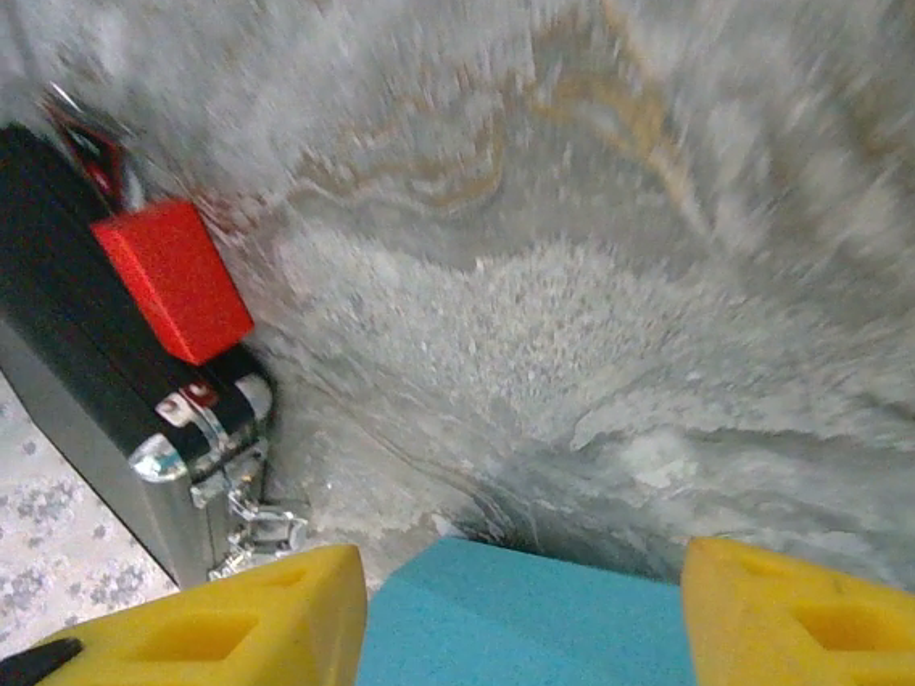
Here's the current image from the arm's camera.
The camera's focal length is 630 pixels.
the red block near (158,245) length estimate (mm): 63
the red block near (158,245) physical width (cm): 3.9
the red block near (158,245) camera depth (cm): 23.7
